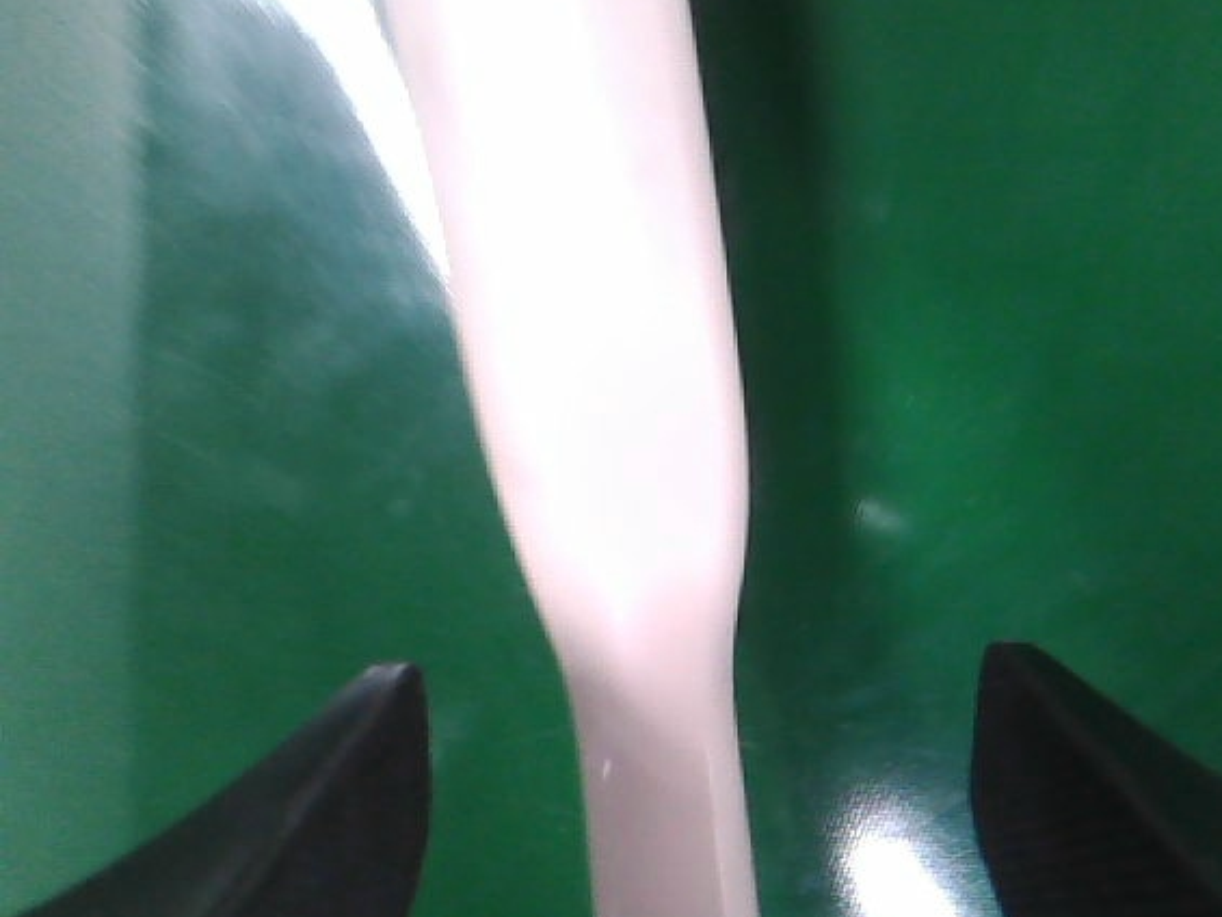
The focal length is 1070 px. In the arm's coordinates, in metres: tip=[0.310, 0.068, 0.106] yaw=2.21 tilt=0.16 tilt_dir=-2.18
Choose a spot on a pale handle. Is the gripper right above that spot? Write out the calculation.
Pale handle: at (554, 89)
Spot straight below the gripper: (704, 613)
Offset right in the image ≈ -0.022 m
Offset up in the image ≈ 0.074 m
Image right, in the arm's axes = (cos(yaw), sin(yaw)) = (cos(2.21), sin(2.21)) = (-0.597, 0.803)
Image up, in the arm's axes = (-sin(yaw), cos(yaw)) = (-0.803, -0.597)
Move = offset right * image right + offset up * image up = -0.022 * (-0.597, 0.803) + 0.074 * (-0.803, -0.597) = (-0.046, -0.062) m
Goal = tip + move = (0.310, 0.068) + (-0.046, -0.062) = (0.264, 0.006) m
Length of the move = sqrt((-0.046)^2 + (-0.062)^2) = 0.077 m
Lined up (within 0.02 m)? 0.077 >= 0.02, so no
